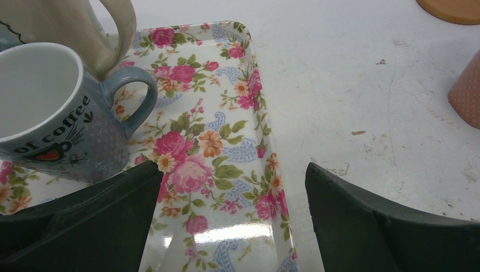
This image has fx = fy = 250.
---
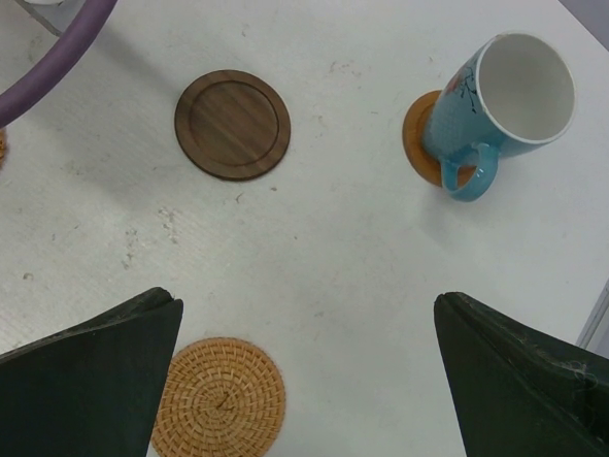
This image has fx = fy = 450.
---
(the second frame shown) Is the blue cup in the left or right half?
Right
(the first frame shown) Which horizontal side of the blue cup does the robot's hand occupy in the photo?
Right
